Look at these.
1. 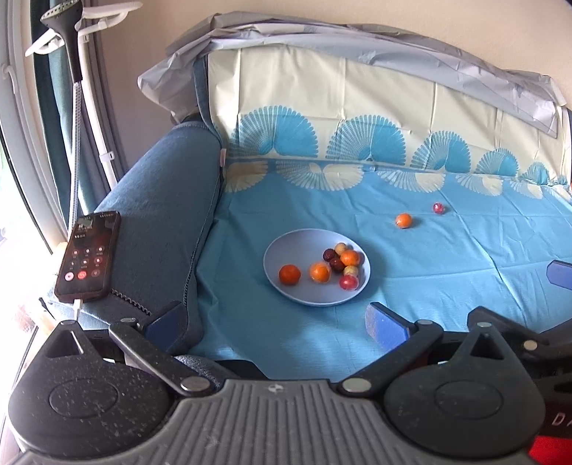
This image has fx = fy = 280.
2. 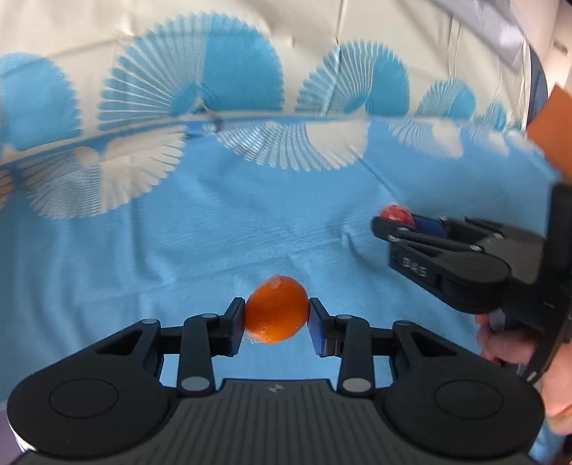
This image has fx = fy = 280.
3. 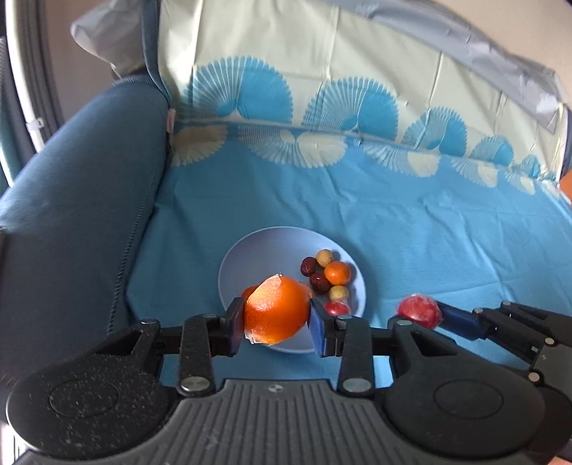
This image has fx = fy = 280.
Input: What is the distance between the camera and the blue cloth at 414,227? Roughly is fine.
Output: ~0.50 meters.
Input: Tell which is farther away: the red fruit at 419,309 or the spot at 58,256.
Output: The spot at 58,256.
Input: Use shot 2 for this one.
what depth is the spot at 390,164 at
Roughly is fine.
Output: ~0.39 meters.
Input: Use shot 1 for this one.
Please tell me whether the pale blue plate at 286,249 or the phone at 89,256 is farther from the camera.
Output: The pale blue plate.
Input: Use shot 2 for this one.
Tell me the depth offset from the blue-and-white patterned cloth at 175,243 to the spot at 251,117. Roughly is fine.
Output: ~0.14 meters.
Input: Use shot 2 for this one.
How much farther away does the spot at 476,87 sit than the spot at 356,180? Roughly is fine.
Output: ~0.19 meters.
